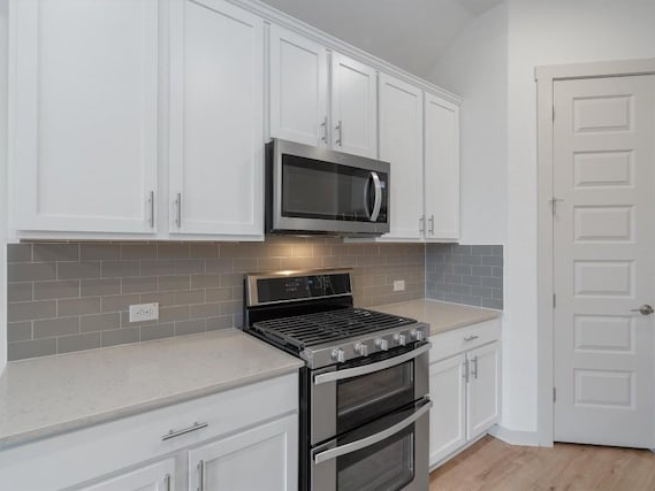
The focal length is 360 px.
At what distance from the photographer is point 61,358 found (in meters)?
1.43

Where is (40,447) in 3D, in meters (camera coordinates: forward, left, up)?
(0.94, 0.77, -0.54)

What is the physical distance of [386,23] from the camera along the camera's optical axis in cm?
252

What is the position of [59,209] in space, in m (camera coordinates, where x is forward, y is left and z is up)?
(1.21, 0.93, 0.12)

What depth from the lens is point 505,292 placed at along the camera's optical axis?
2626 mm

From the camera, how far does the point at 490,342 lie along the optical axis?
2537mm

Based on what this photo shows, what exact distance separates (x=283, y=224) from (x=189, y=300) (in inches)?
25.1

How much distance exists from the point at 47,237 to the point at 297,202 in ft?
3.22

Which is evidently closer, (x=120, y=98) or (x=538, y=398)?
(x=120, y=98)

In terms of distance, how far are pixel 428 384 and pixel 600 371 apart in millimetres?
1404

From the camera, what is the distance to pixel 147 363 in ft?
4.56

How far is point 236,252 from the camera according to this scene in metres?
1.96

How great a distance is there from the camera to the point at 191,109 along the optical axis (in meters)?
1.48

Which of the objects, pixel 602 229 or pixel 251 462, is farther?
pixel 602 229

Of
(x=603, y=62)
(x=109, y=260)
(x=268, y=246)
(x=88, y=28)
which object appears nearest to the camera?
(x=88, y=28)

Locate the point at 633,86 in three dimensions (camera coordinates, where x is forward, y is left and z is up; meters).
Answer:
(2.46, -2.04, 1.06)

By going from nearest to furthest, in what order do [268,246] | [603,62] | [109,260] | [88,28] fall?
[88,28] < [109,260] < [268,246] < [603,62]

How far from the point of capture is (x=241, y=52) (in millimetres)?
1613

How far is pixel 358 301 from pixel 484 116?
167 centimetres

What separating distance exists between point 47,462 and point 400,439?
1.47 metres

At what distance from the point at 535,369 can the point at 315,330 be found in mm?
1766

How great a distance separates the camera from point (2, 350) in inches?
53.6
